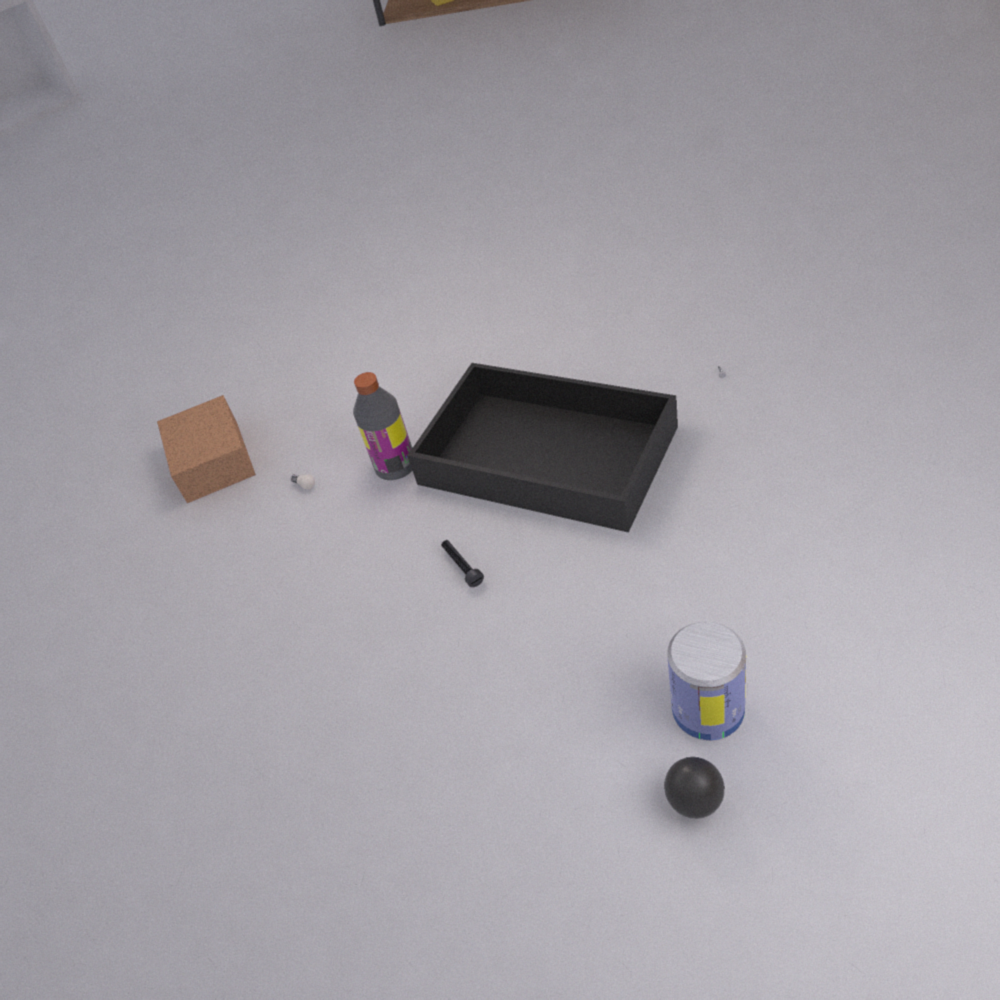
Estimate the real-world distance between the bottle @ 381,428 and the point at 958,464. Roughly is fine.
About 0.7 m

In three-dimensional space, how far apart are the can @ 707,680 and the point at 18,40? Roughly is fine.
About 2.6 m

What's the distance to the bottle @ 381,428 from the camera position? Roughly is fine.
About 1.2 m

